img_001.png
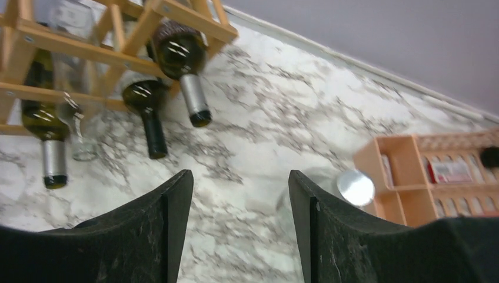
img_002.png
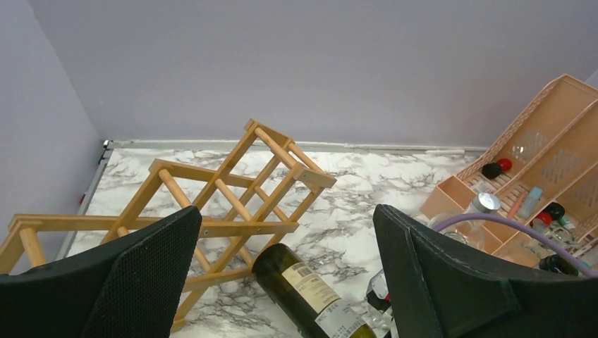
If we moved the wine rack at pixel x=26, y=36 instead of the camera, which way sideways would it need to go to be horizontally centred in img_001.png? right
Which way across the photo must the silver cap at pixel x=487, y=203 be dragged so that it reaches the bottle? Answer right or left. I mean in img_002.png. left
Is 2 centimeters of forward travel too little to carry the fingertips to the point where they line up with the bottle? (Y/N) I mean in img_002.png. Y
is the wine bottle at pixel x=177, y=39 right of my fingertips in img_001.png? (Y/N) N
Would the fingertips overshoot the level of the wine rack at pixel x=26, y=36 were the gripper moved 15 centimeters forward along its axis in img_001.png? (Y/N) N
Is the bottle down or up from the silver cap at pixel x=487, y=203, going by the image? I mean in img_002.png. down
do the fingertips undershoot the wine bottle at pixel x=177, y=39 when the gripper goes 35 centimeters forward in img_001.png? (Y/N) N
